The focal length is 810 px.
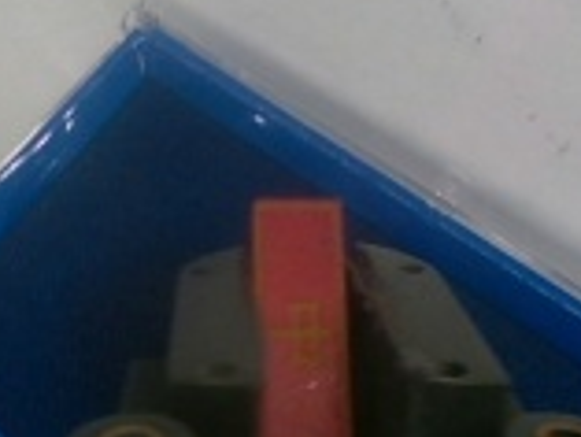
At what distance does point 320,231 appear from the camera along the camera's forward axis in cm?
10.2

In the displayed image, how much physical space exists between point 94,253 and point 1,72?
56mm

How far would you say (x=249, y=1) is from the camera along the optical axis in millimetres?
178

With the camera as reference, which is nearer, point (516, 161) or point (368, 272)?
point (368, 272)

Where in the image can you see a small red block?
[301, 342]

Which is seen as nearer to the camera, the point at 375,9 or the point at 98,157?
the point at 98,157

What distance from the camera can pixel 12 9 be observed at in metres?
0.176

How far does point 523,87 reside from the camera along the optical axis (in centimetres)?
17.2

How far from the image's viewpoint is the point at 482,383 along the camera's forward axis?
0.075 metres

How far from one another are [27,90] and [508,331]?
107 millimetres

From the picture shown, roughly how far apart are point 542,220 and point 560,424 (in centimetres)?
9.1

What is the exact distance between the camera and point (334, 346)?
0.306ft

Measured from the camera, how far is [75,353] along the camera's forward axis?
130mm

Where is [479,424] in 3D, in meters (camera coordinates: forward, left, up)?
(0.075, -0.017, -0.019)

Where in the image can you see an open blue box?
(1, 224)

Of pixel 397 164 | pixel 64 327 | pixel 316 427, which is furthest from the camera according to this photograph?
pixel 397 164

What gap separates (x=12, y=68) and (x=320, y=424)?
116mm

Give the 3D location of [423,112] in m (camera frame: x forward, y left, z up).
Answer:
(0.168, -0.027, 0.021)

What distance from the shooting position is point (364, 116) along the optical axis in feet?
0.550
